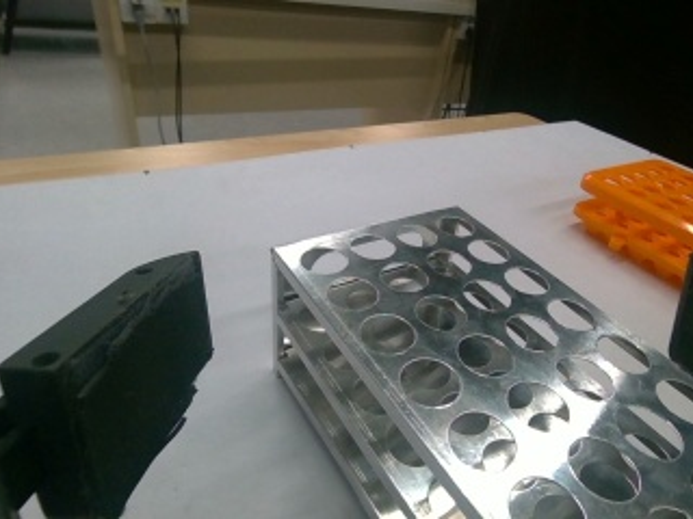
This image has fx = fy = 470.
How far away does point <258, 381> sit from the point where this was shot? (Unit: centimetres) about 22.8 cm
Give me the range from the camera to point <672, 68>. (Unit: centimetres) about 108.2 cm
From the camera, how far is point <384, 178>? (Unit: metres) about 0.440 m
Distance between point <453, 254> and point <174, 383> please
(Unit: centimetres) about 14.7 cm
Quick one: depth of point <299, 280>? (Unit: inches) about 7.1 in
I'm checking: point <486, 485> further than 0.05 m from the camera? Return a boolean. true
